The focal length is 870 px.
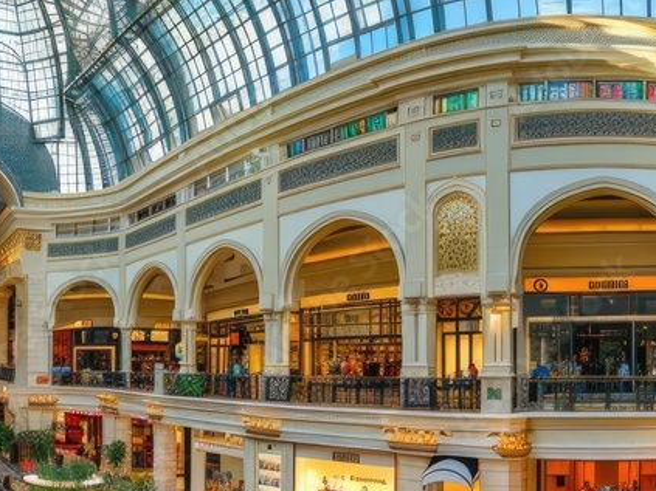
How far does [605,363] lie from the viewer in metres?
21.2

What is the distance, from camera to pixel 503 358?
18118 mm

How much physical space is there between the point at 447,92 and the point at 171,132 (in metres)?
13.5

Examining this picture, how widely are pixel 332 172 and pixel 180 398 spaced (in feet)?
26.6

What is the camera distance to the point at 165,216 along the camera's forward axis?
91.4ft

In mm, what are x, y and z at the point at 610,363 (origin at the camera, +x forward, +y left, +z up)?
(21200, -6301, -2757)

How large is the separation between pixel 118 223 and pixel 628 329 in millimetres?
17856

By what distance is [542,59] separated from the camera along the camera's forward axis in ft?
61.1

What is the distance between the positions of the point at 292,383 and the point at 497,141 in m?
7.01

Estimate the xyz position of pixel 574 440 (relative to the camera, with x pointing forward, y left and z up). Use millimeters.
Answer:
(17985, -4750, -3884)

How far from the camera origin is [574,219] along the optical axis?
21721 millimetres

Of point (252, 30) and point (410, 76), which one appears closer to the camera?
point (410, 76)

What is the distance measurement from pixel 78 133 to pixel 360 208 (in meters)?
19.3

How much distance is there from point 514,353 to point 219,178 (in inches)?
409

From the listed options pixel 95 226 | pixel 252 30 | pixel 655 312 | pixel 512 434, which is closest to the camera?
pixel 512 434

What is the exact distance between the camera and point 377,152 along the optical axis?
20.0 metres

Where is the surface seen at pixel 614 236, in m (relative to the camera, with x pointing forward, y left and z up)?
(21.55, -6.40, 0.13)

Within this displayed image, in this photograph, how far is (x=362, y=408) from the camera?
61.7 ft

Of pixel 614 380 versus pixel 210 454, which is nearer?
pixel 614 380

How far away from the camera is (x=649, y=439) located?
18.1m

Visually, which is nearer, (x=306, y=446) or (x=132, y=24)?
(x=306, y=446)

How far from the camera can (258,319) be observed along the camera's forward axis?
27.2 m

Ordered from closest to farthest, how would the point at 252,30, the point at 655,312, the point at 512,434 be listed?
the point at 512,434 → the point at 655,312 → the point at 252,30
